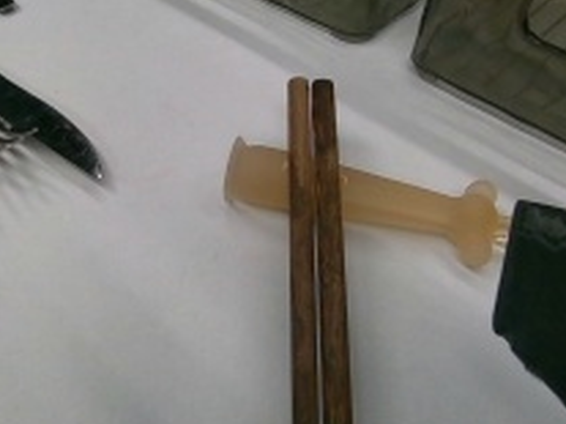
farther of the pale silicone spoon at [367, 203] and the brown chopsticks at [318, 302] ... The pale silicone spoon
point [460, 321] depth (from camera) ... 17.0 centimeters
the pale silicone spoon at [367, 203] distance from point [244, 367] ... 6.1 centimeters
3D distance between the brown chopsticks at [318, 302] and point [116, 1] ... 18.3 centimeters
range to point [304, 367] ... 14.2 centimeters
